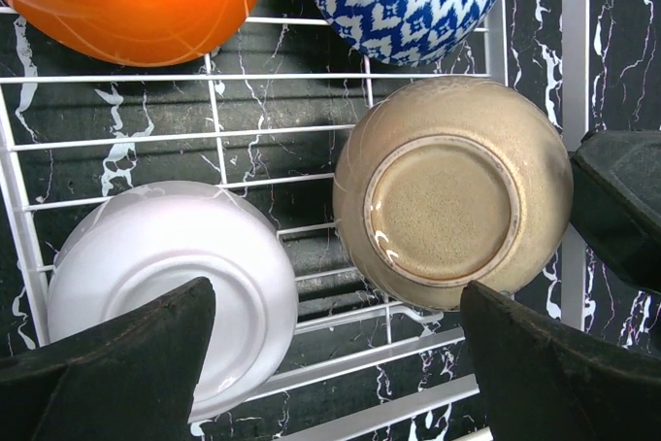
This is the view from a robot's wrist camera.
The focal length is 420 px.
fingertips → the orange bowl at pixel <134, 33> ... 5.2 in
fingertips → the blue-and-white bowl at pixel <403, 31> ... 5.2 in
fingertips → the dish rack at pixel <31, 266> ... 6.8 in
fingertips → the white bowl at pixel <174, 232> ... 2.5 in
